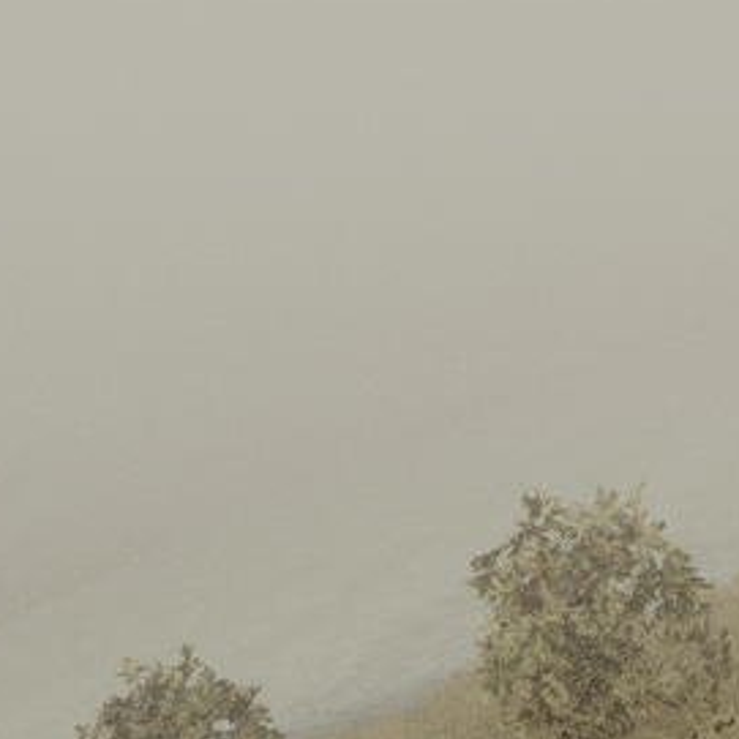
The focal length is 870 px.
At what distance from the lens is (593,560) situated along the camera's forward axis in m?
9.90

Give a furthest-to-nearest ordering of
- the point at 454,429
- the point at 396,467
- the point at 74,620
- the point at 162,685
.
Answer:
the point at 454,429 > the point at 396,467 > the point at 74,620 > the point at 162,685

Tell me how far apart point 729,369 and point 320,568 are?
23.1 meters

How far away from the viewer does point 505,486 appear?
111ft

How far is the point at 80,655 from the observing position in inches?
1276

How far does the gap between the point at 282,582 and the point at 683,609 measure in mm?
23531

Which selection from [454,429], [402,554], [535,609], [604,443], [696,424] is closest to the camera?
[535,609]

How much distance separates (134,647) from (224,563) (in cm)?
1098

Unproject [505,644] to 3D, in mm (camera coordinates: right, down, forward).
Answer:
(1463, 2775, 9215)

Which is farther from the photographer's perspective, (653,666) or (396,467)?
(396,467)

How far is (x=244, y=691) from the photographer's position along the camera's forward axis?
1211cm

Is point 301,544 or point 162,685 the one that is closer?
point 162,685

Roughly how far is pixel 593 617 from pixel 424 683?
717 centimetres

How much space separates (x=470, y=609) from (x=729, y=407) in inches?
696

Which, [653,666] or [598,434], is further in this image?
[598,434]

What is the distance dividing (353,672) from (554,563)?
898 cm
